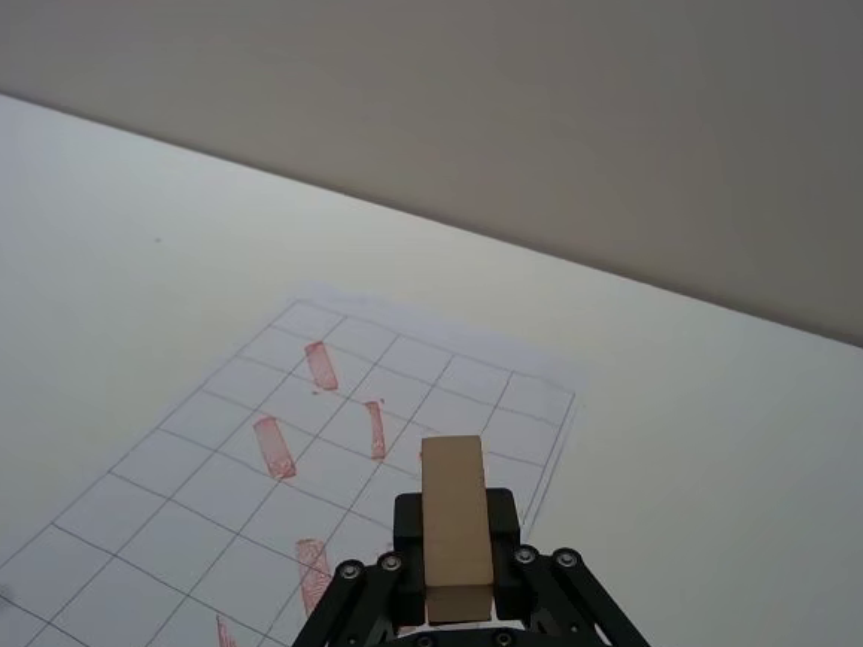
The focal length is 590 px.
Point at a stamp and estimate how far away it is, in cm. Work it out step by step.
Location: (455, 525)
Edge pixels: (421, 531), (491, 528)
Span in pixels = √((491 - 421)² + (531 - 528)²) = 70 px
Real span ≈ 1.8 cm
Distance = focal length · real span / span in pixels = 590 · 1.8 / 70 = 15.2 cm
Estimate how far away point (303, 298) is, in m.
0.383
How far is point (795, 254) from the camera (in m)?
0.360
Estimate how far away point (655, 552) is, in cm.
26.4
